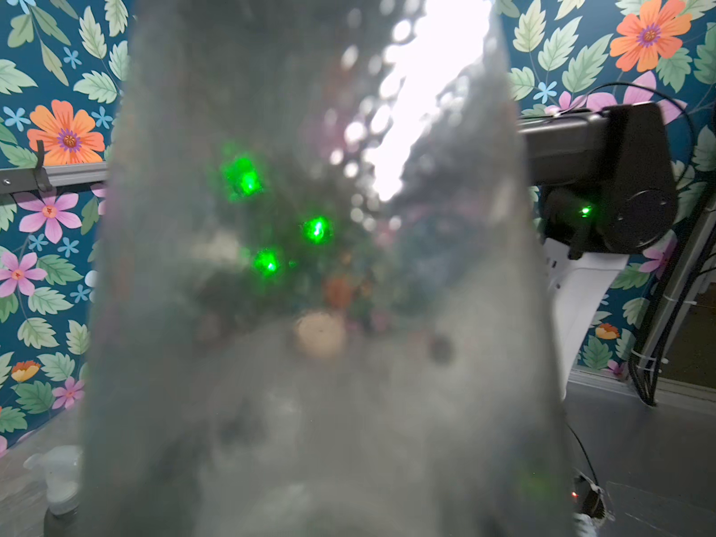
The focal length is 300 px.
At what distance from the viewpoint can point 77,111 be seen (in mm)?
473

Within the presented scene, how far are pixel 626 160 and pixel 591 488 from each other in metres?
0.468

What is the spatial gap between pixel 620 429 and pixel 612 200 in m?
0.532

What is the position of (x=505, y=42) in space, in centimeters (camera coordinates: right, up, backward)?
(25.3, 37.3, -56.6)

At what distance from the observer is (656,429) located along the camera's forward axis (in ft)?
2.022

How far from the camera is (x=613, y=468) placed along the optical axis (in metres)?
0.535

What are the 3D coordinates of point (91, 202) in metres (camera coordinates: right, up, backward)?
(-0.525, 0.122, -0.526)

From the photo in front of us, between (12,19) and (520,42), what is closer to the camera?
(12,19)

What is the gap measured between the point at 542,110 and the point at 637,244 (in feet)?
1.309

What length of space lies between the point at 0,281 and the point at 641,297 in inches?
45.80

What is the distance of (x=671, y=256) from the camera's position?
63.0cm

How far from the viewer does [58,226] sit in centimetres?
48.1

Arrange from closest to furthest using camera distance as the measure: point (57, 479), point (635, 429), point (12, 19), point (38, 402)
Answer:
point (57, 479)
point (12, 19)
point (38, 402)
point (635, 429)

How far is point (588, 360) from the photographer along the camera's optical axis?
0.734 m

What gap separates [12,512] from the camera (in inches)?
13.61

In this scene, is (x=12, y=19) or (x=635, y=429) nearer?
(x=12, y=19)

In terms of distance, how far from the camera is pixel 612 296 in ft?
2.234

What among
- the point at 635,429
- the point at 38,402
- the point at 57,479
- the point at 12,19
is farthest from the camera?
the point at 635,429

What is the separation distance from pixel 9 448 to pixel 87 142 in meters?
0.518

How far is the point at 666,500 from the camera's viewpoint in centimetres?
49.6

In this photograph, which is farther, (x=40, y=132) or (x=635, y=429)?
(x=635, y=429)

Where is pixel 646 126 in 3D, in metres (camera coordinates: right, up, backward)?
(0.221, 0.103, -0.264)

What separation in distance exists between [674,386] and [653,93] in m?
0.536
